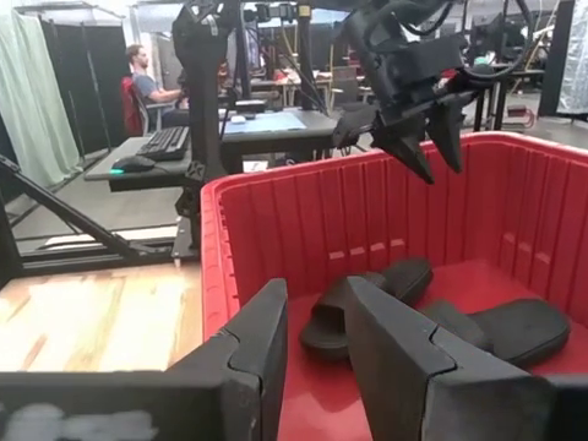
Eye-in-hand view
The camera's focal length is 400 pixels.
### Where does the black slide seen at (x=518, y=330) sit, left or right, with respect to the gripper?
Right

### What's the forward offset of the black slide seen at (x=518, y=330) from the fingertips along the tool axis in inches?
~10.8 inches

